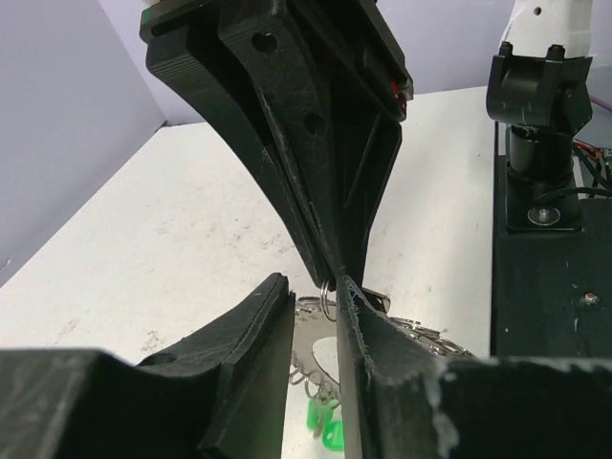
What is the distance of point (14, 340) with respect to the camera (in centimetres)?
54.4

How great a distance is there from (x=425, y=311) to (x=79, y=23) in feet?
2.73

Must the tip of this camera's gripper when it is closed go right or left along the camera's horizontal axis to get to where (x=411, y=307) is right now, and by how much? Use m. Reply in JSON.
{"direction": "right", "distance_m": 0.100}

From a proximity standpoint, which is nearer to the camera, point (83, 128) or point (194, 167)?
point (194, 167)

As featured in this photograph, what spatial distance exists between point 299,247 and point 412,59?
2.126 ft

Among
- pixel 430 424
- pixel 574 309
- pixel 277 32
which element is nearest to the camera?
pixel 430 424

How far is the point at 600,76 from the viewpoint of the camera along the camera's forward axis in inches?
22.89

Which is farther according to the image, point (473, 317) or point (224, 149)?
point (224, 149)

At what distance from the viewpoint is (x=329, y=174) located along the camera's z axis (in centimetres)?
15.4

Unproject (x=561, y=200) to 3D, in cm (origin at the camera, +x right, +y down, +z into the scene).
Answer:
(27.0, -3.1, 42.2)

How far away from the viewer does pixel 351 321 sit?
0.10 m

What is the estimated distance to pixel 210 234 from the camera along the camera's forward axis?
0.59m

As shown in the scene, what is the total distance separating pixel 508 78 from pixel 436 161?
6.93 inches

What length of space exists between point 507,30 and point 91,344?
55.7cm

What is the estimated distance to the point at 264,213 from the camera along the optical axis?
585mm

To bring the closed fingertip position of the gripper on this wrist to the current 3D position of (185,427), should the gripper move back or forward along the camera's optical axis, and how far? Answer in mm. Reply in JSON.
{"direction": "back", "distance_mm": 95}

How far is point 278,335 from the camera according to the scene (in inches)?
4.74

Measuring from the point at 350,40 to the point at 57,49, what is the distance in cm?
81.7

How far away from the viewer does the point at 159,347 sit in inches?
18.03

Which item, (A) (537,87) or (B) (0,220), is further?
(B) (0,220)

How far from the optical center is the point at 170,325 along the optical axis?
477 millimetres

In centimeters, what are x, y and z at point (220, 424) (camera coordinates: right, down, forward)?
(-1.3, 2.9, 6.2)

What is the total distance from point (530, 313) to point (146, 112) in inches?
35.22

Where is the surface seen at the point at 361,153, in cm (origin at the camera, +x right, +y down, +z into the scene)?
(2.4, -3.2, 17.4)

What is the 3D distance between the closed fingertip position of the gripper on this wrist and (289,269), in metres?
0.34

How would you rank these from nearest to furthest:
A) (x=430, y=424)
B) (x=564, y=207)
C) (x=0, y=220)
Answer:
(x=430, y=424)
(x=564, y=207)
(x=0, y=220)

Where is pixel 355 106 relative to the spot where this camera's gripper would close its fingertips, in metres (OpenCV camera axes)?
(0.018, -0.069, 0.020)
